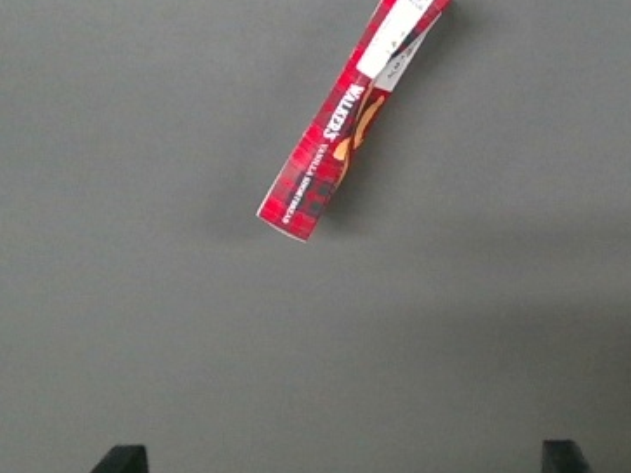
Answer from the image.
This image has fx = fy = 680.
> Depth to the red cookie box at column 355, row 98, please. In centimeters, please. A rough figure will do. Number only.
45
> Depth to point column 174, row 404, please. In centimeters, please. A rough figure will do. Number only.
65
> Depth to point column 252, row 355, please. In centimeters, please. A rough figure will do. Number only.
63
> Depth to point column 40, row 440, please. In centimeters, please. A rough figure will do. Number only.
68
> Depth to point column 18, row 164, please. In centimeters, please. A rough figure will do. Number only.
61
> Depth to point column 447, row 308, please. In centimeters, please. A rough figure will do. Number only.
59
